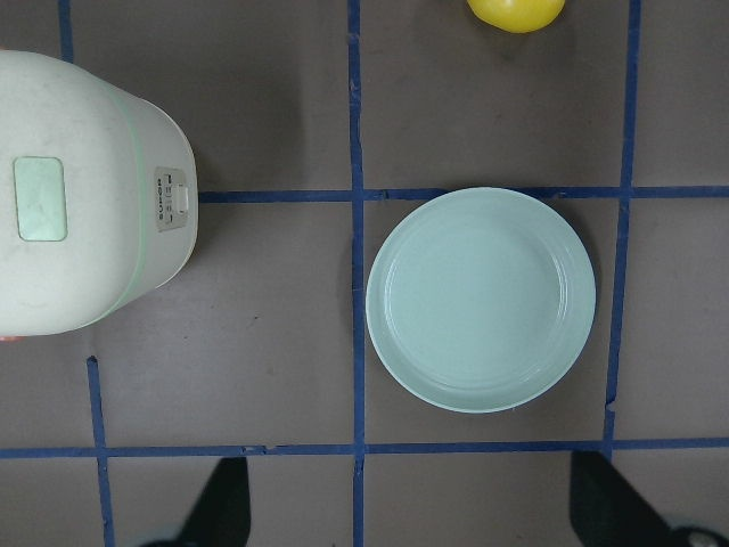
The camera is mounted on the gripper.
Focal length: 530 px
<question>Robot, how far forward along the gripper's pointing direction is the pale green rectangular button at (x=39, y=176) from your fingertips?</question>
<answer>Approximately 13 centimetres.</answer>
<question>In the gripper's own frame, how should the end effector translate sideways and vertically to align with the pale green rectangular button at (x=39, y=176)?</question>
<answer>Shift 19 centimetres to the left and 10 centimetres up.</answer>
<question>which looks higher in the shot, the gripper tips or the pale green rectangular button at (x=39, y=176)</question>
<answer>The pale green rectangular button at (x=39, y=176) is higher in the shot.</answer>
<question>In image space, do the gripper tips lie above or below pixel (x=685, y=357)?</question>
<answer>In the photo, the gripper tips are below pixel (x=685, y=357).</answer>
